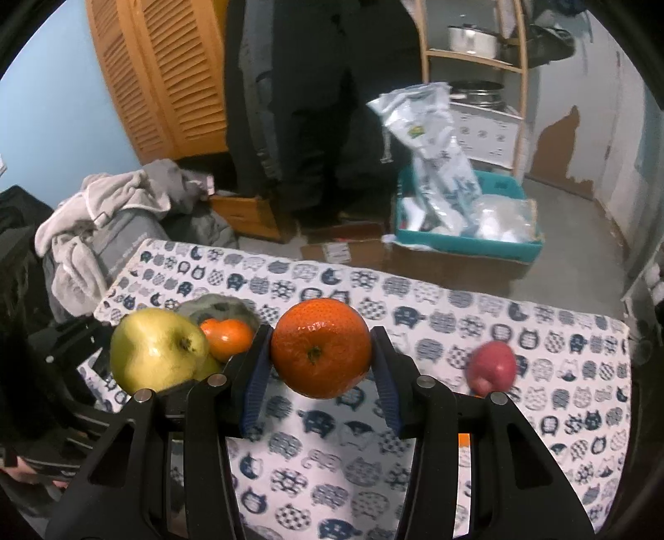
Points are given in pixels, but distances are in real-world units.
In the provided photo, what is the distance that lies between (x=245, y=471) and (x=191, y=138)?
97.1cm

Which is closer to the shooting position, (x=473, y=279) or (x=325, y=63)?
(x=325, y=63)

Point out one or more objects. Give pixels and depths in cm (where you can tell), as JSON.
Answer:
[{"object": "large orange", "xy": [321, 347], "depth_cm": 9.5}, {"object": "red apple", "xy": [491, 367], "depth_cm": 23.3}, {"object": "wooden shelf", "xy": [474, 60]}, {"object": "cat-print tablecloth", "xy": [415, 307], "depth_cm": 35.2}]

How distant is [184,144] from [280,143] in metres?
0.528

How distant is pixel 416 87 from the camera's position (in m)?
0.417

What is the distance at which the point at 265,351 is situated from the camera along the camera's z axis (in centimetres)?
10.0

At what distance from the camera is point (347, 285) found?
38.7 cm

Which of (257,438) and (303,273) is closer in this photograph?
(257,438)

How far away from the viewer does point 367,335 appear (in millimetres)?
104

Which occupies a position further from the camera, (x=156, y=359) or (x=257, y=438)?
(x=257, y=438)

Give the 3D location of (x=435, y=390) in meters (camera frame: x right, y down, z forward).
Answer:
(0.037, 0.039, 0.070)

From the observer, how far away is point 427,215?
1.805ft

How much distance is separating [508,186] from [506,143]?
0.405ft

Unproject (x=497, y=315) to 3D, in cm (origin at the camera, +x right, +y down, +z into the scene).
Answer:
(26.1, 6.9, 30.9)

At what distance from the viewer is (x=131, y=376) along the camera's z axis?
10.7 centimetres

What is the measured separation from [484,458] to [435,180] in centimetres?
54.6

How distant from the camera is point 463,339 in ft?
1.020

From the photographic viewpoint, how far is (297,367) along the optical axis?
95 millimetres
